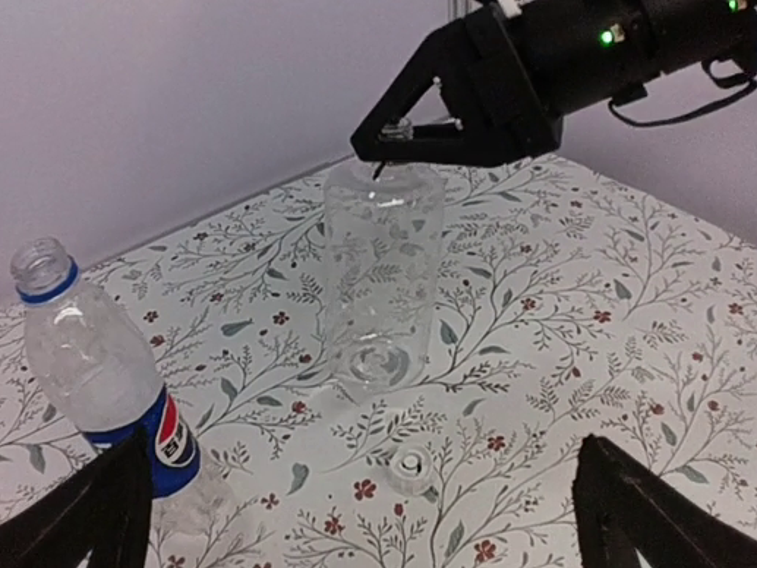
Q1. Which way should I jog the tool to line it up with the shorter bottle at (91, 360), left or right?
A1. left

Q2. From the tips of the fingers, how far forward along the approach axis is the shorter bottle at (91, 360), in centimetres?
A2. 8.8 centimetres

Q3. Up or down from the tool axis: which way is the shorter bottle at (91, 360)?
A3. down

